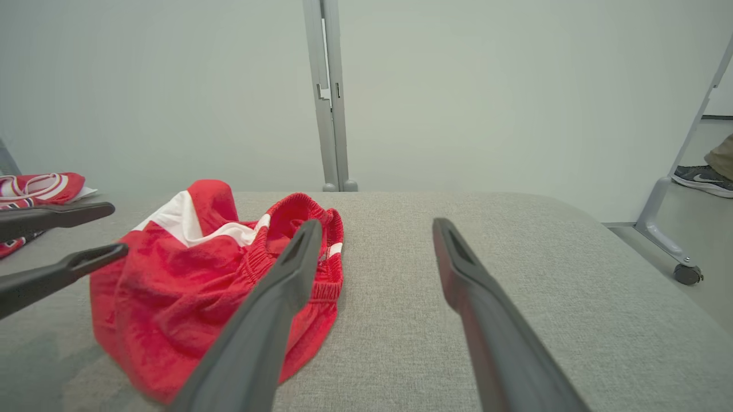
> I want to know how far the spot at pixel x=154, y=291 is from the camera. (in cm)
18.2 cm.
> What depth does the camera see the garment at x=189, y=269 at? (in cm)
19.6 cm.
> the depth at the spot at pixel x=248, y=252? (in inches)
7.9 in.
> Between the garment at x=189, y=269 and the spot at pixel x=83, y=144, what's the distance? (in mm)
869 mm.
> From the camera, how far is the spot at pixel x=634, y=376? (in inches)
7.6 in.
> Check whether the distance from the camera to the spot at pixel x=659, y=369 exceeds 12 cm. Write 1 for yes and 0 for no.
1
